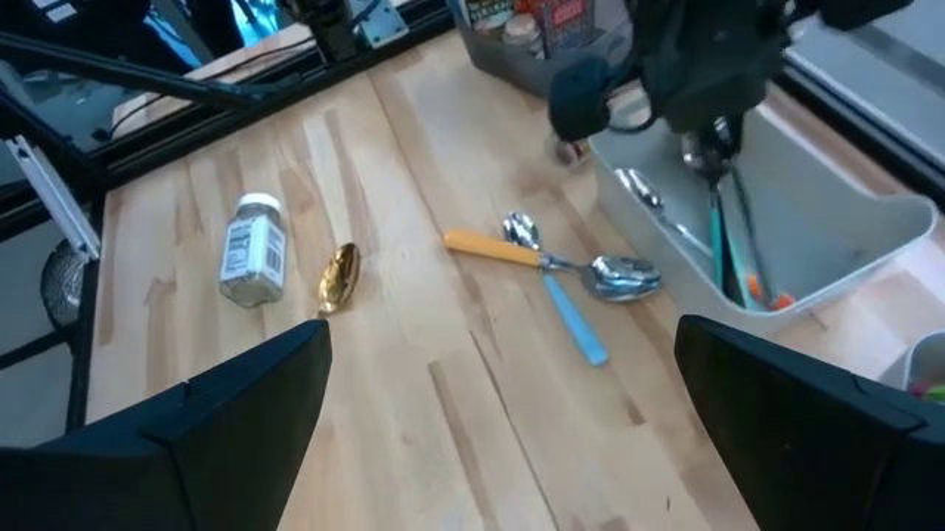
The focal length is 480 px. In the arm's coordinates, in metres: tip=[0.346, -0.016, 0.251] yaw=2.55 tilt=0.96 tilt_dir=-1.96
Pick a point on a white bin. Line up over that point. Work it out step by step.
White bin: pixel (832, 229)
Going straight down, the gripper lands at: (598, 493)
Gap right in the picture: about 0.197 m
Gap up in the picture: about 0.171 m
Picture right, in the arm's axes = (cos(yaw), sin(yaw)) = (cos(2.55), sin(2.55)) = (-0.830, 0.558)
Picture up, in the arm's axes = (-sin(yaw), cos(yaw)) = (-0.558, -0.830)
Move = gap right * picture right + gap up * picture up = 0.197 * (-0.830, 0.558) + 0.171 * (-0.558, -0.830) = (-0.259, -0.032) m
New position = tip + move = (0.346, -0.016) + (-0.259, -0.032) = (0.087, -0.048) m
Distance to move = sqrt((-0.259)^2 + (-0.032)^2) = 0.261 m
Lined up already (within 0.02 m)? 0.261 >= 0.02, so no
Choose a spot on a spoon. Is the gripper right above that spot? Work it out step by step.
Spoon: pixel (520, 230)
Going straight down, the gripper lands at: (598, 493)
Gap right in the picture: about -0.036 m
Gap up in the picture: about 0.208 m
Picture right, in the arm's axes = (cos(yaw), sin(yaw)) = (cos(2.55), sin(2.55)) = (-0.830, 0.558)
Picture up, in the arm's axes = (-sin(yaw), cos(yaw)) = (-0.558, -0.830)
Move = gap right * picture right + gap up * picture up = -0.036 * (-0.830, 0.558) + 0.208 * (-0.558, -0.830) = (-0.086, -0.193) m
New position = tip + move = (0.346, -0.016) + (-0.086, -0.193) = (0.260, -0.209) m
Distance to move = sqrt((-0.086)^2 + (-0.193)^2) = 0.211 m
Lined up (within 0.02 m)? 0.211 >= 0.02, so no
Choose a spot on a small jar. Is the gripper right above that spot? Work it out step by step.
Small jar: pixel (254, 245)
Going straight down, the gripper lands at: (598, 493)
Gap right in the picture: about -0.281 m
Gap up in the picture: about 0.214 m
Picture right, in the arm's axes = (cos(yaw), sin(yaw)) = (cos(2.55), sin(2.55)) = (-0.830, 0.558)
Picture up, in the arm's axes = (-sin(yaw), cos(yaw)) = (-0.558, -0.830)
Move = gap right * picture right + gap up * picture up = -0.281 * (-0.830, 0.558) + 0.214 * (-0.558, -0.830) = (0.114, -0.334) m
New position = tip + move = (0.346, -0.016) + (0.114, -0.334) = (0.460, -0.350) m
Distance to move = sqrt(0.114^2 + (-0.334)^2) = 0.353 m
Lined up (within 0.02 m)? 0.353 >= 0.02, so no
